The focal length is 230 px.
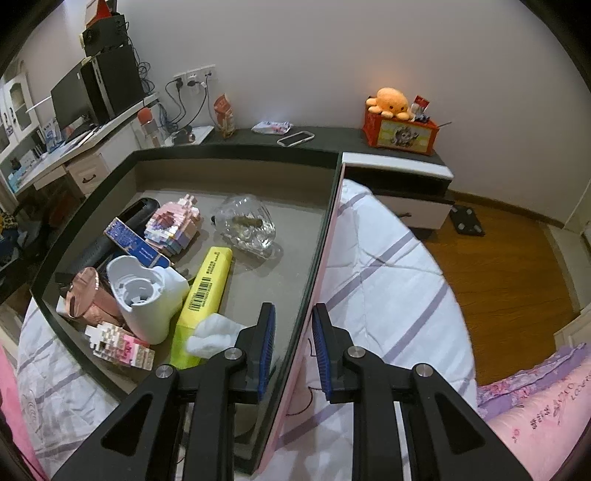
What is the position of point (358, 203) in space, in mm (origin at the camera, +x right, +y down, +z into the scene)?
(69, -52, 225)

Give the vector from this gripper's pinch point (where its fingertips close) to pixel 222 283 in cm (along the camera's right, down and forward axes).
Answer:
(-5.2, -1.4, 3.6)

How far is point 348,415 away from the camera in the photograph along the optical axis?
115 millimetres

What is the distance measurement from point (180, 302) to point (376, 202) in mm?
206

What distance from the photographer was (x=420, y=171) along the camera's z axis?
78.6 cm

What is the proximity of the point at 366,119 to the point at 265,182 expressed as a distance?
3.153ft

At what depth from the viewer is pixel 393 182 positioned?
0.869 meters

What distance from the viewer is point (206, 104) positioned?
3.119ft

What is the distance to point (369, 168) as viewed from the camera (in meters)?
0.826

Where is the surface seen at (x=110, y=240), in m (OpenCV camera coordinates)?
(-0.177, -0.013, 0.172)

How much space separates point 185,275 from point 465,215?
1.568m

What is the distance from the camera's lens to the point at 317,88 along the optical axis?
87.9cm

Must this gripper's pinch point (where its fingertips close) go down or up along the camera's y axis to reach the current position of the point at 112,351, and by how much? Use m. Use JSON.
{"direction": "down", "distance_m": 0.029}

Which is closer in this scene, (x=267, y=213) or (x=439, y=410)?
(x=439, y=410)

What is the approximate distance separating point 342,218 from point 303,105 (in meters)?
1.024

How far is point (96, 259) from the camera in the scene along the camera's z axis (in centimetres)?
16.2

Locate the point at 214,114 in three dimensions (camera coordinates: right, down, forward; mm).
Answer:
(-407, -740, 999)

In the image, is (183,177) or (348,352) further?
(183,177)

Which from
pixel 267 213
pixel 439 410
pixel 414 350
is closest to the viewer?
pixel 439 410

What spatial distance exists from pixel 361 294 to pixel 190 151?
0.231m

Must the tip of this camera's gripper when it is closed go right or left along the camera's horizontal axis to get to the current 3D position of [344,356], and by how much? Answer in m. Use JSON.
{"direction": "right", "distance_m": 0.019}

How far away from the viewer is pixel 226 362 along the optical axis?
0.235 feet

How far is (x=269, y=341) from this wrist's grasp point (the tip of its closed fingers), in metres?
0.036

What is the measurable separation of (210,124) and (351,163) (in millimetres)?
797

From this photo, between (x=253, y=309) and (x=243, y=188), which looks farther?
(x=243, y=188)

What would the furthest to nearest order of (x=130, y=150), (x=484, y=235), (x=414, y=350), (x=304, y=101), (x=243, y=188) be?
(x=484, y=235)
(x=304, y=101)
(x=130, y=150)
(x=243, y=188)
(x=414, y=350)

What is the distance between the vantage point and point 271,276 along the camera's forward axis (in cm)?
17.9
